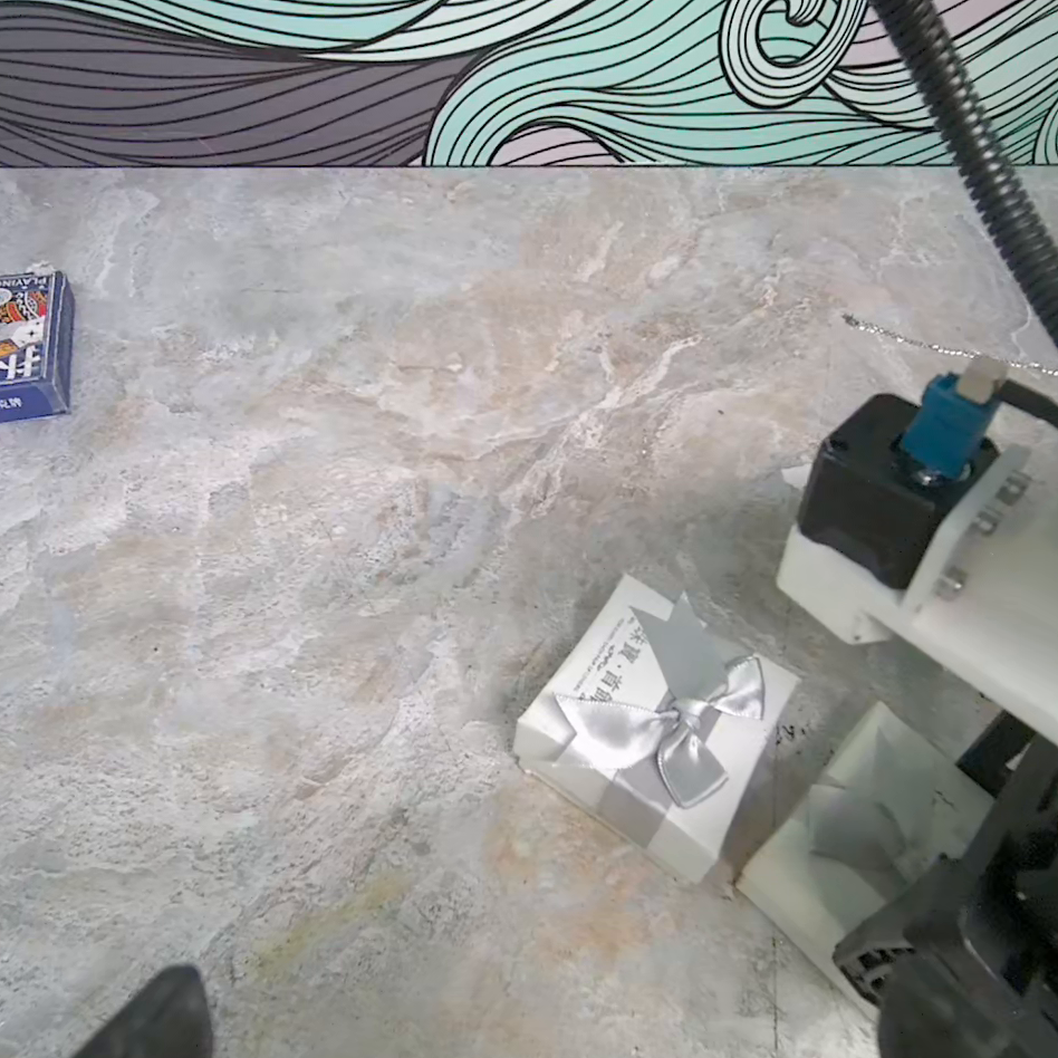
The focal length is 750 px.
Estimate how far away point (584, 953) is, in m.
0.240
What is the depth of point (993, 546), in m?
0.162
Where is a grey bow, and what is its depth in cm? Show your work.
Position in the image: (717, 677)
Edge pixels: (612, 773), (725, 642)
Size in the image = sqrt((725 - 612)**2 + (773 - 642)**2) = 173 px
Real size ~ 6.1 cm
Depth = focal length * real size / size in the image = 750 * 6.1 / 173 = 26.4 cm
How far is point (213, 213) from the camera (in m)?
0.467
